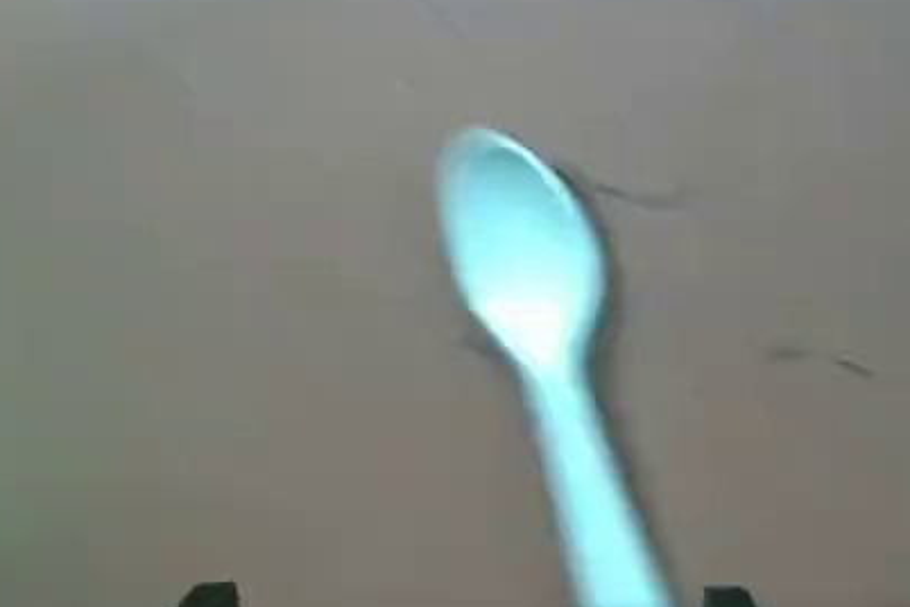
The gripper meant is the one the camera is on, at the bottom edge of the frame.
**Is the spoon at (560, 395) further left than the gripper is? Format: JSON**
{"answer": false}

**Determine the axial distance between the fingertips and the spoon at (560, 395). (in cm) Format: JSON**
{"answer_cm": 6.3}

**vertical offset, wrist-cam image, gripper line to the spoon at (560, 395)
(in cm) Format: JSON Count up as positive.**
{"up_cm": 2.3}

